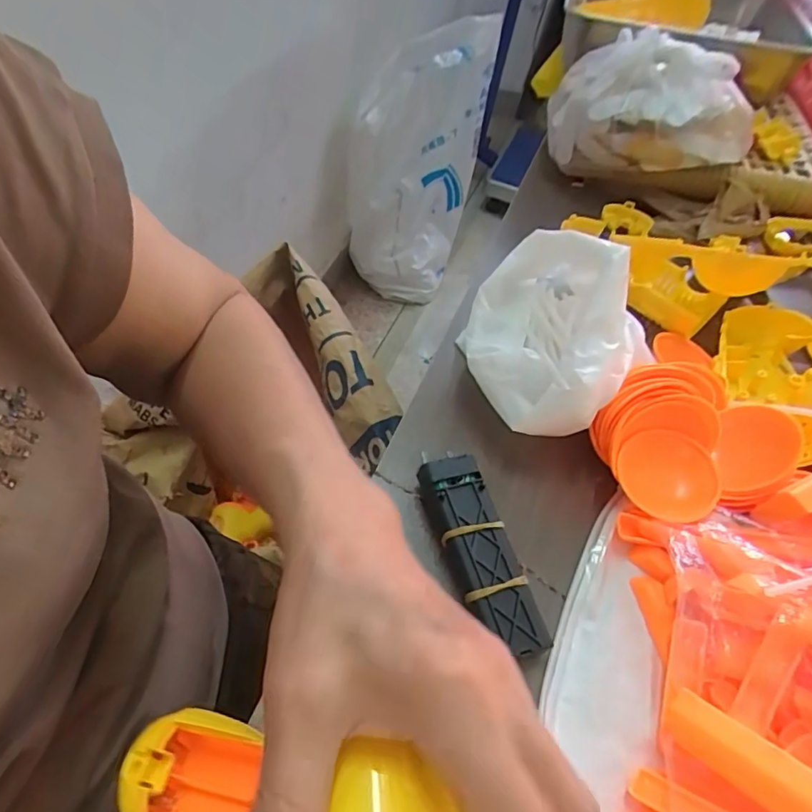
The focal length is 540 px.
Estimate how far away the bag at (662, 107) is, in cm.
50.1
